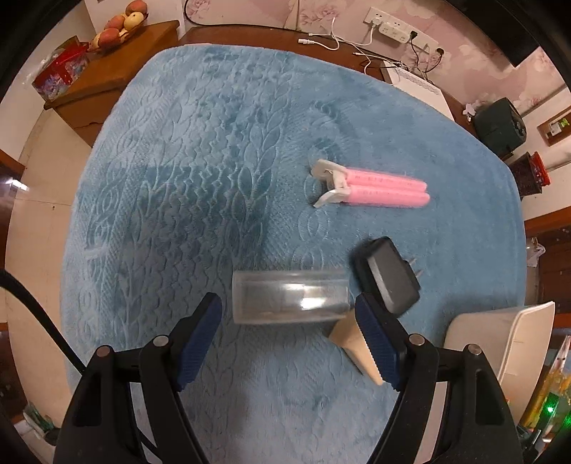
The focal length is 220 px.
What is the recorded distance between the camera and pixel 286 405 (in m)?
0.136

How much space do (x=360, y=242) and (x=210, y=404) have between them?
177 millimetres

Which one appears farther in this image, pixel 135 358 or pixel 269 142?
pixel 269 142

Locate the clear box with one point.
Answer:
(289,298)

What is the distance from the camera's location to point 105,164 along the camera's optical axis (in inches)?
5.50

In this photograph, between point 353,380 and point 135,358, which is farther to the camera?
point 353,380

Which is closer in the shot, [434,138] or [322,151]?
[322,151]

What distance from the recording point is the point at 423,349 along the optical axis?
63mm

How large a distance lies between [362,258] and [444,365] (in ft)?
0.318

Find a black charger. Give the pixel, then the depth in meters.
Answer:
(391,282), 0.143 meters

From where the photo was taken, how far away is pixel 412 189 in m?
0.160

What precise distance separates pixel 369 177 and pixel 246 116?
0.377ft

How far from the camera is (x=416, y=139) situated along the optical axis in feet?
0.649

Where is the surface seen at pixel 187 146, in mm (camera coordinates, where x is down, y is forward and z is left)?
(-76, 155, 81)

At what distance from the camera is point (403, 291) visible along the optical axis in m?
0.143

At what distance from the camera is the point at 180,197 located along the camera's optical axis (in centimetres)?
14.9

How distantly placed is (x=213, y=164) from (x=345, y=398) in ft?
0.719

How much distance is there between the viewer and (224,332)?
0.140 meters

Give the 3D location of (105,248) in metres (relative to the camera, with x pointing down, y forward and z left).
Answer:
(0.008, 0.132, 0.145)
